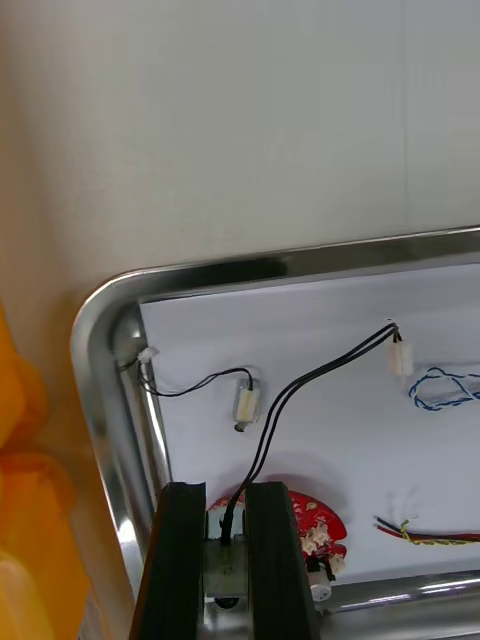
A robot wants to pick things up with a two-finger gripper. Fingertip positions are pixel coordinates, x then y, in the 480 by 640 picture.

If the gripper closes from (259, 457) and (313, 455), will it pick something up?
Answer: No

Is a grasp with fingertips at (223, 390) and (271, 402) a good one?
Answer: Yes

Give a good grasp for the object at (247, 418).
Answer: [[217, 388], [276, 396]]

